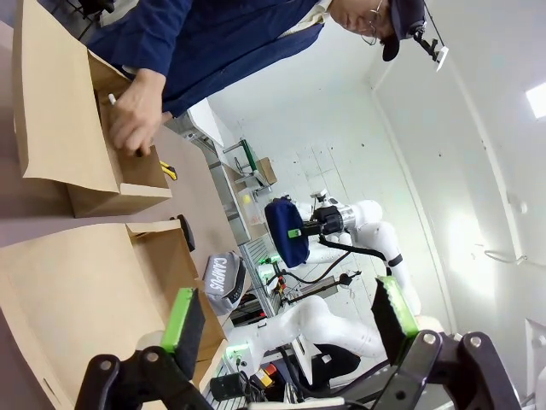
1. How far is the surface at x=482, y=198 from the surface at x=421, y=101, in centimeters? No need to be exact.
Roughly 110cm in a straight line.
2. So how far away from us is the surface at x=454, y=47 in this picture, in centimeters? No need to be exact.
Somewhere near 188cm.
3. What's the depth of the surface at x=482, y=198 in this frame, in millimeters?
2270mm or so.
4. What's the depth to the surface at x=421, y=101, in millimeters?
It's 2654mm away.
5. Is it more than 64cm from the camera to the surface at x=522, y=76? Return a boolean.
True
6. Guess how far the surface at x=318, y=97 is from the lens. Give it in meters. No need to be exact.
3.52m, roughly.
